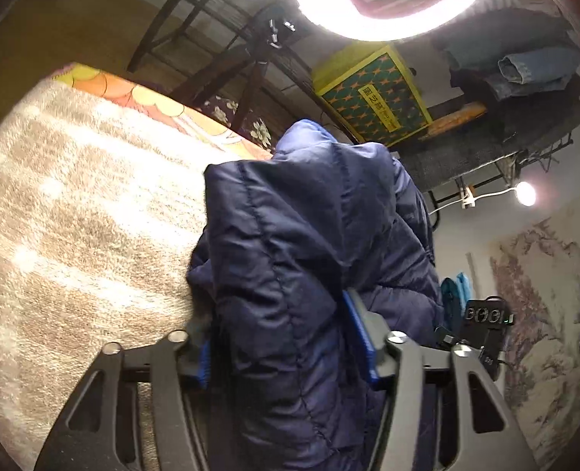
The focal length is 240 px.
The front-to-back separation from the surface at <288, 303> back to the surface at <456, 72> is 0.504 meters.
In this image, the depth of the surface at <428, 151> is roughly 0.681 meters.
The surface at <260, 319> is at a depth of 0.087 meters.
